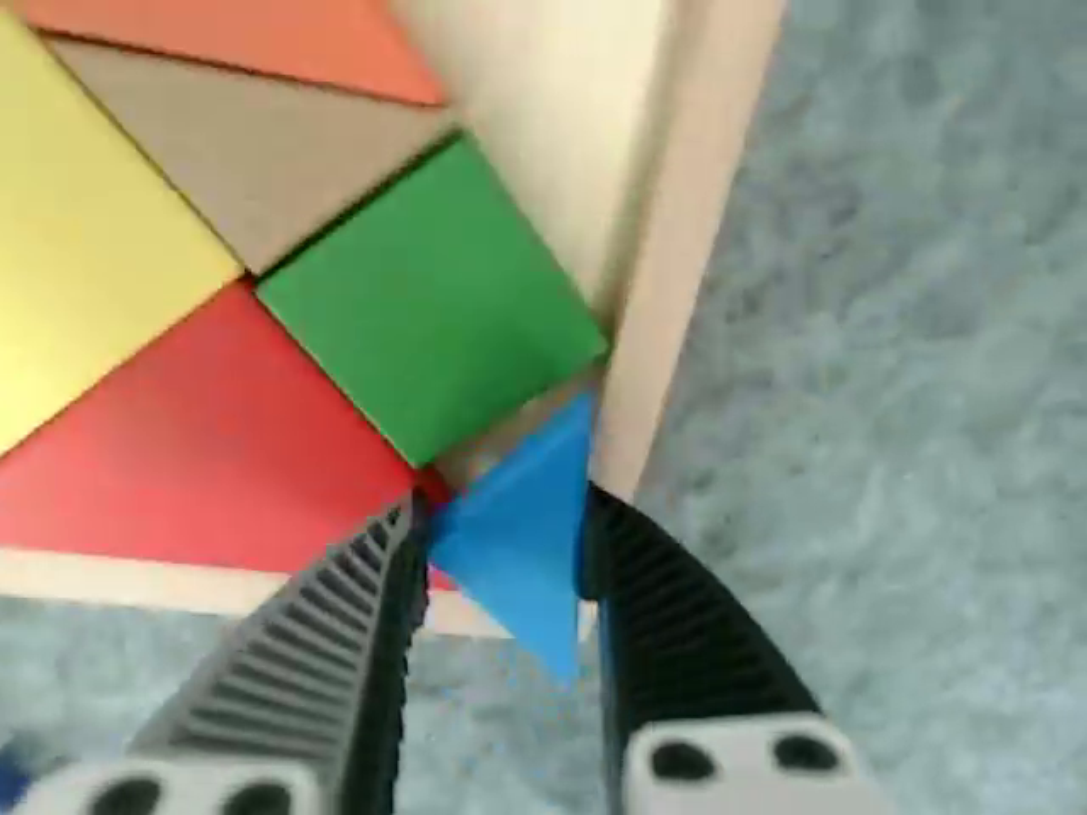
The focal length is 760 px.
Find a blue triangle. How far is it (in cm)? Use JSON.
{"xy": [520, 540], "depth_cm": 11.3}
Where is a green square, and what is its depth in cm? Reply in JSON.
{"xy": [432, 306], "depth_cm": 10.6}
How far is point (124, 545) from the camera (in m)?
0.121
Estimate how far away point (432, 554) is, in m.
0.115
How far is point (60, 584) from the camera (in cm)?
12.4
